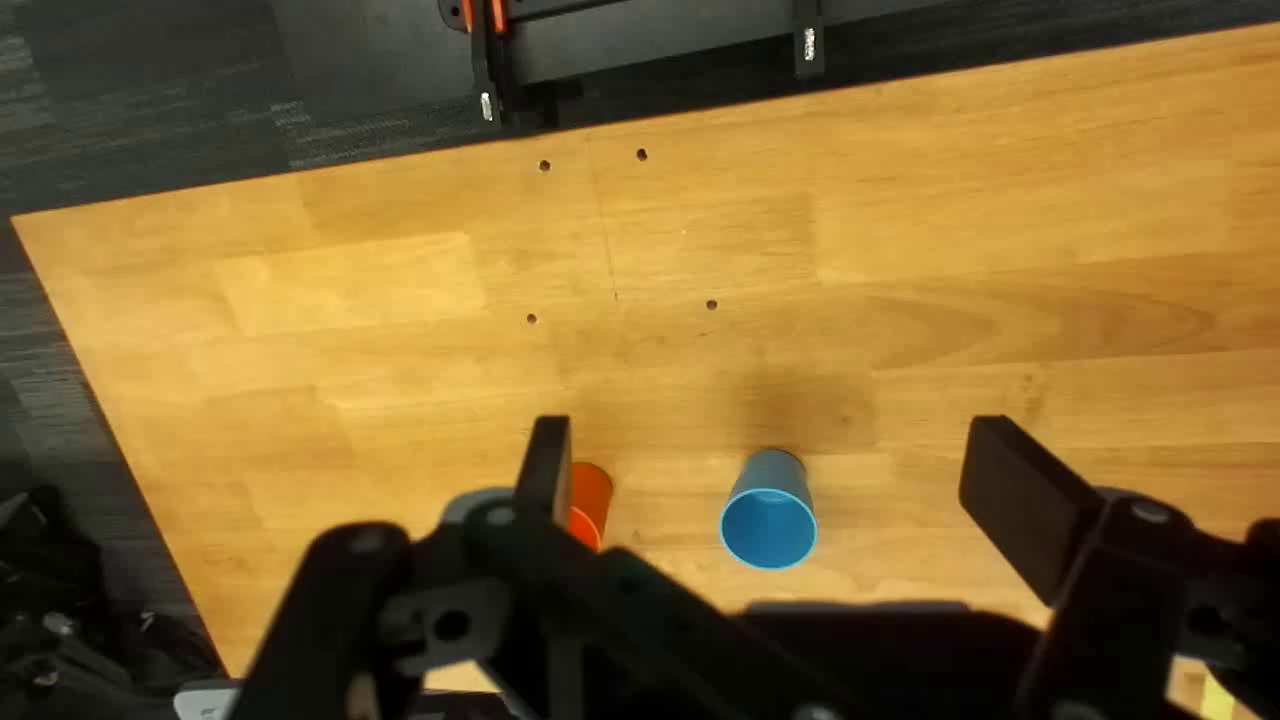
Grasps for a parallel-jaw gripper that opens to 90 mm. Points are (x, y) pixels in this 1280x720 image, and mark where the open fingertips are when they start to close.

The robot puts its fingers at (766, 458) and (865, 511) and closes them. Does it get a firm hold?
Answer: No

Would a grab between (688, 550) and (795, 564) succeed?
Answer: No

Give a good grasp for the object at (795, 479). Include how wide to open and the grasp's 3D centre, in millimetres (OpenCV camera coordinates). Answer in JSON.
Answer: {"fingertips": [[714, 505], [826, 522]], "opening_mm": 90, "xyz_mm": [104, 122, 597]}

